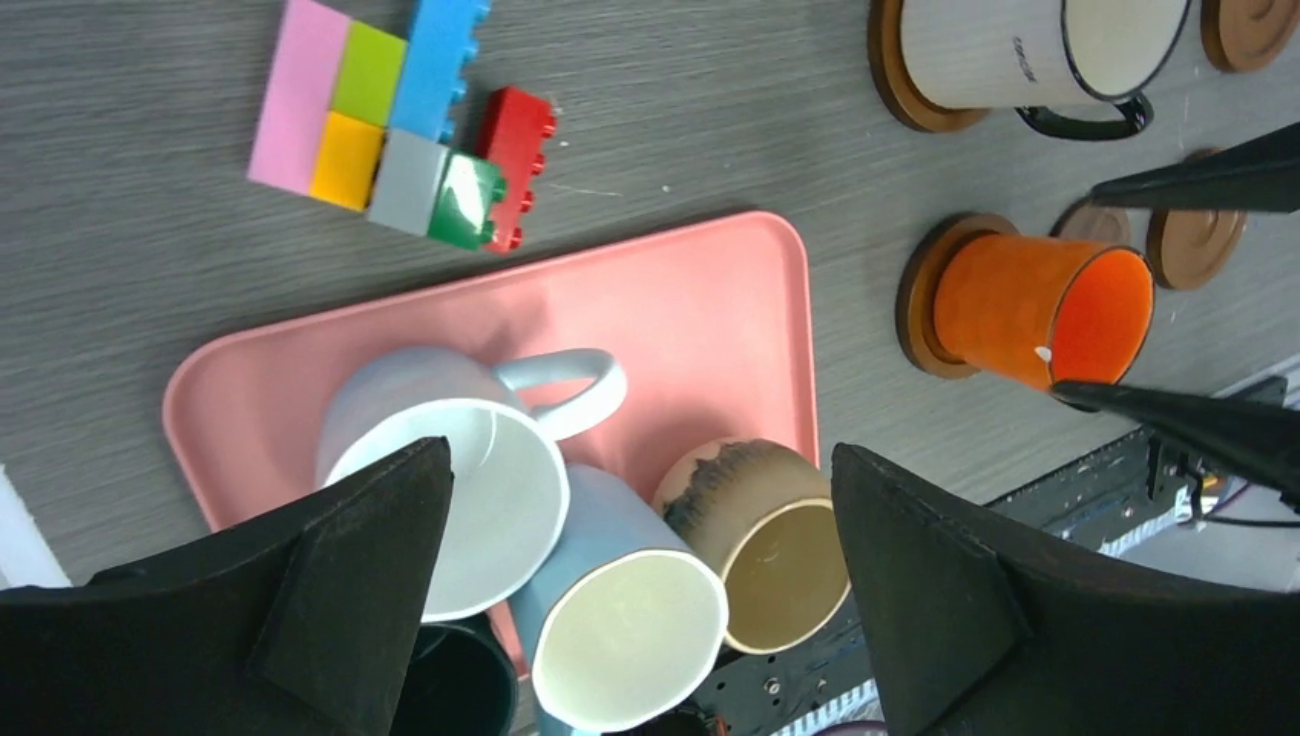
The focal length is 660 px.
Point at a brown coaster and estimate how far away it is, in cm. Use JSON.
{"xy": [968, 226], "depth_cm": 40.8}
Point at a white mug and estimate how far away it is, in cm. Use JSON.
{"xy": [1021, 54], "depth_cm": 29.2}
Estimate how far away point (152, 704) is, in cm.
6.2
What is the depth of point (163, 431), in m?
0.268
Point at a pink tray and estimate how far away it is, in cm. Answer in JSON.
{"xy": [684, 298], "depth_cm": 34.9}
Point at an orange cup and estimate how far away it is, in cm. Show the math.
Pixel: (1044, 299)
Endpoints: (1036, 388), (1049, 238)
Apparent size = sqrt((1049 - 1036)**2 + (388 - 238)**2) = 151 px
Actual size ~ 8.3 cm
Depth = focal length * actual size / apparent size = 660 * 8.3 / 151 = 36.3 cm
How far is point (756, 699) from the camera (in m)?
0.457
